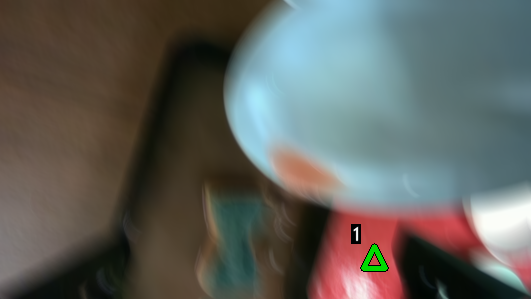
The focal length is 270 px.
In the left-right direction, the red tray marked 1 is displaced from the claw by 5 in to the right.
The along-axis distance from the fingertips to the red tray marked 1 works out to 6 in.
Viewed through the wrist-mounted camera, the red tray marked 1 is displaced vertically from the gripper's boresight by 7 in down.
